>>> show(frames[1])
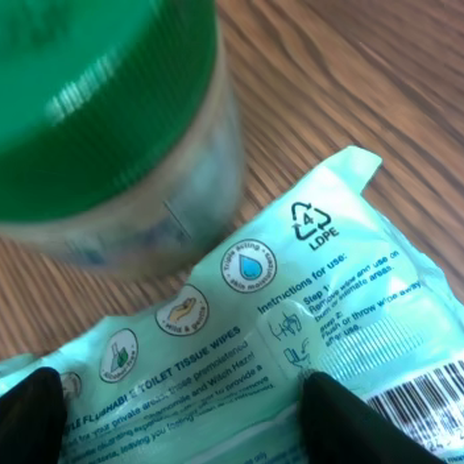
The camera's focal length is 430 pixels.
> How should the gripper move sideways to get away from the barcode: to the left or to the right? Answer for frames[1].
left
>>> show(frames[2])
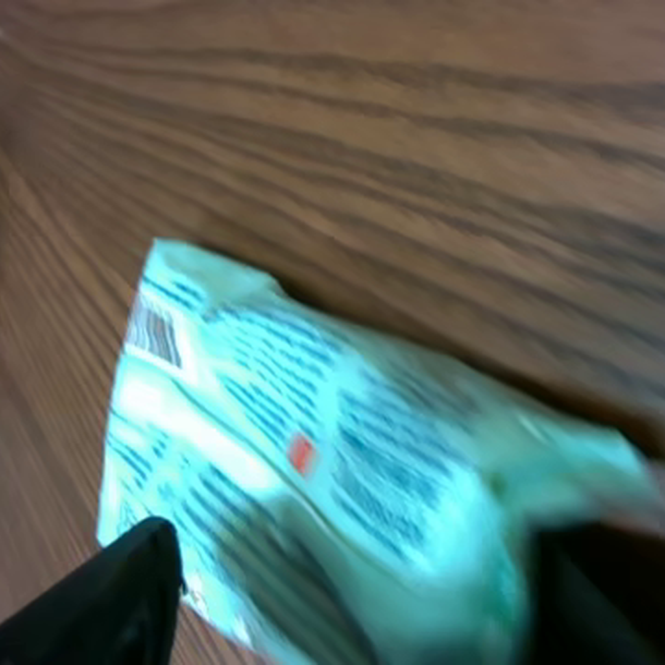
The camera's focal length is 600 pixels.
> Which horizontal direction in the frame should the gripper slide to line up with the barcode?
left
